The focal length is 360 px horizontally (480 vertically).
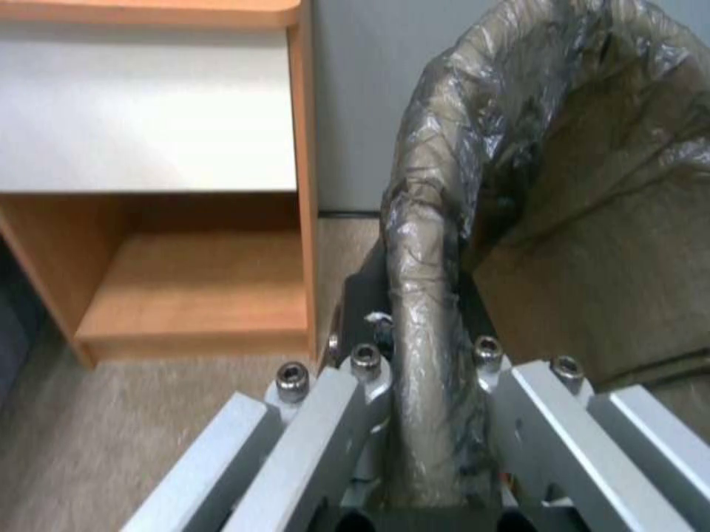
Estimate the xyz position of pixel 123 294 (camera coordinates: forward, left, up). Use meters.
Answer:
(0.600, 0.382, -0.027)

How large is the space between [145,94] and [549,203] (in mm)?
367

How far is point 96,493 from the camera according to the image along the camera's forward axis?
1.591 feet

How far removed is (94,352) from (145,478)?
19.9cm

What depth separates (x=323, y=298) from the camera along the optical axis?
0.69 m

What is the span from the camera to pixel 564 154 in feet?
0.61

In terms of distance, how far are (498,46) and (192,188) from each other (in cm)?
36.9

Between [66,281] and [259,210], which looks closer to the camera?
[66,281]

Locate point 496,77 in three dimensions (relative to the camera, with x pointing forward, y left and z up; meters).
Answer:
(0.137, -0.053, 0.055)

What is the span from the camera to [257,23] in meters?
0.32

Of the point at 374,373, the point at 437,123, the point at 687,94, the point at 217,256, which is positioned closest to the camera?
the point at 374,373

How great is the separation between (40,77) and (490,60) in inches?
16.31

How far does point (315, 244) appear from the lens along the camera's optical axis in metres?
0.53

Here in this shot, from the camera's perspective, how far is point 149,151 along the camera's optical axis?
0.39 m

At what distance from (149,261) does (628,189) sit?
683 millimetres

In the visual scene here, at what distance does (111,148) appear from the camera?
385mm

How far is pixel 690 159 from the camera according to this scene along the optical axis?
163 mm

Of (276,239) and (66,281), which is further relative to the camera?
(276,239)

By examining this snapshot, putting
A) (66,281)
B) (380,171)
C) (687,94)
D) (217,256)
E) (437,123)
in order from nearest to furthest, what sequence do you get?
(437,123)
(687,94)
(66,281)
(217,256)
(380,171)

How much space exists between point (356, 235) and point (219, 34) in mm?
503

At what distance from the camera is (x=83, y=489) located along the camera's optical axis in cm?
48.7

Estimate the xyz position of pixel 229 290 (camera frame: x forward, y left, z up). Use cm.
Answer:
(61.7, 21.1, -2.3)

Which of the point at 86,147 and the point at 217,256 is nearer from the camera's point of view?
the point at 86,147
